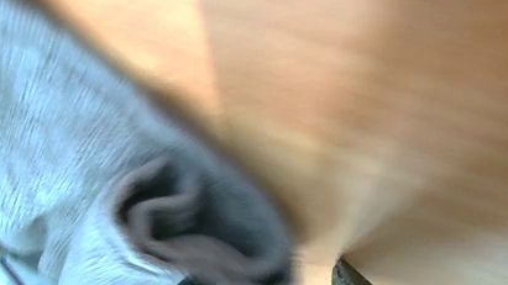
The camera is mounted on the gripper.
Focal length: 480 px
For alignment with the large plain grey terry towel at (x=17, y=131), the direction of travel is left.
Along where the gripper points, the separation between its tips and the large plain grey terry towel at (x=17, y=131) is 0.043 m.
